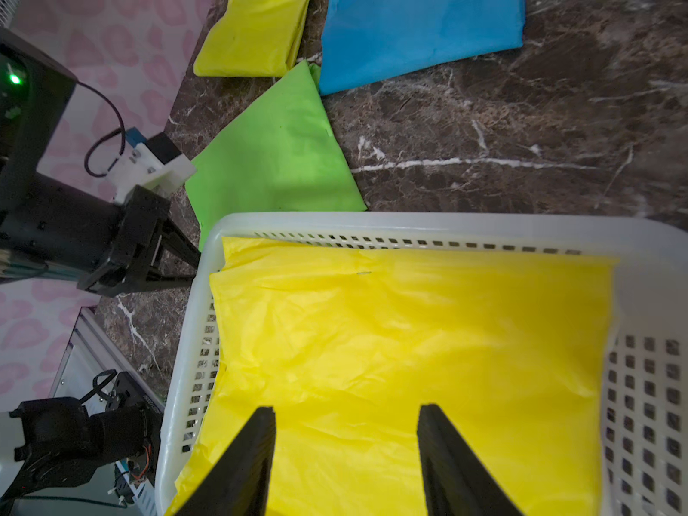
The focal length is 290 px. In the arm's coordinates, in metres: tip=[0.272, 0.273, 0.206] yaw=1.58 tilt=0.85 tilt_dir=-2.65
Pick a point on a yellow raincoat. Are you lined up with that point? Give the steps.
Yellow raincoat: at (402, 330)
Going straight down, the gripper lands at: (422, 384)
Gap right in the image ≈ -0.012 m
Gap up in the image ≈ 0.032 m
Image right, in the arm's axes = (cos(yaw), sin(yaw)) = (cos(1.58), sin(1.58)) = (-0.009, 1.000)
Image up, in the arm's axes = (-sin(yaw), cos(yaw)) = (-1.000, -0.009)
Move = gap right × image right + gap up × image up = -0.012 × (-0.009, 1.000) + 0.032 × (-1.000, -0.009) = (-0.032, -0.012) m
Target = tip + move = (0.272, 0.273) + (-0.032, -0.012) = (0.240, 0.261) m
Length of the move = √((-0.032)² + (-0.012)²) = 0.034 m
Lined up (within 0.02 m)? 0.034 ≥ 0.02, so no
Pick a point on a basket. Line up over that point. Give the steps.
Basket: at (424, 221)
Going straight down, the gripper lands at: (422, 384)
Gap right in the image ≈ 0.014 m
Gap up in the image ≈ 0.095 m
Image right, in the arm's axes = (cos(yaw), sin(yaw)) = (cos(1.58), sin(1.58)) = (-0.009, 1.000)
Image up, in the arm's axes = (-sin(yaw), cos(yaw)) = (-1.000, -0.009)
Move = gap right × image right + gap up × image up = 0.014 × (-0.009, 1.000) + 0.095 × (-1.000, -0.009) = (-0.095, 0.013) m
Target = tip + move = (0.272, 0.273) + (-0.095, 0.013) = (0.177, 0.286) m
Length of the move = √((-0.095)² + 0.013²) = 0.096 m
Lined up to begin with (within 0.02 m)? 0.096 ≥ 0.02, so no
